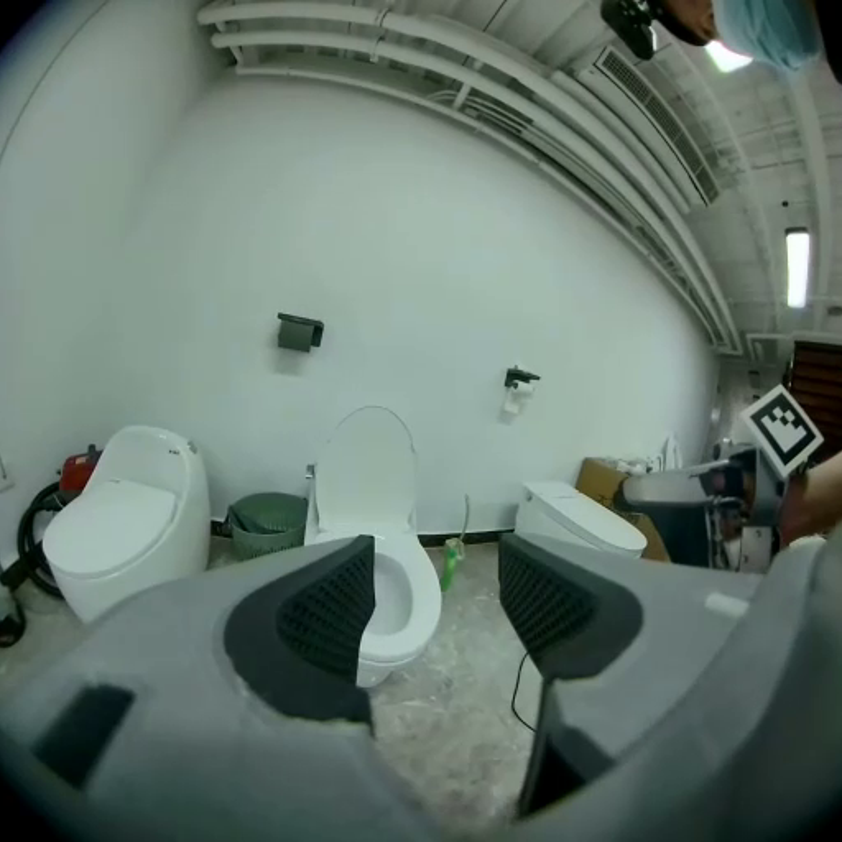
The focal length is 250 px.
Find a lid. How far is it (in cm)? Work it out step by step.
Position in the image: (365, 469)
Edges: (316, 468), (413, 468)
Size in pixels = 413 - 316 = 97 px
Real size ~ 33.4 cm
Distance from the camera = focal length * real size / size in pixels = 250 * 33.4 / 97 = 86.1 cm
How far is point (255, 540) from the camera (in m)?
0.719
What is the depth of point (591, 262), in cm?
149.5
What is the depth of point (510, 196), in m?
1.190
